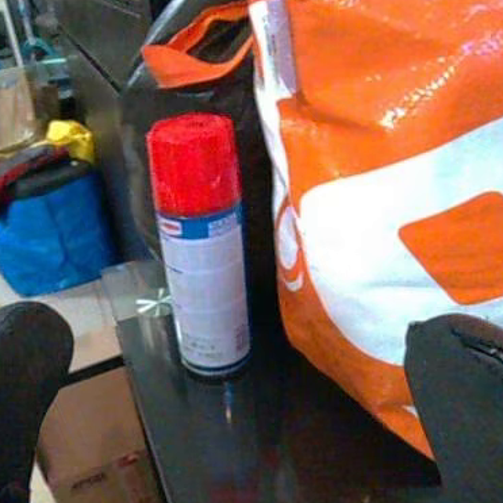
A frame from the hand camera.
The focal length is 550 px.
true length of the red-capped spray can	7.8 inches
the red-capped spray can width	2.3 inches
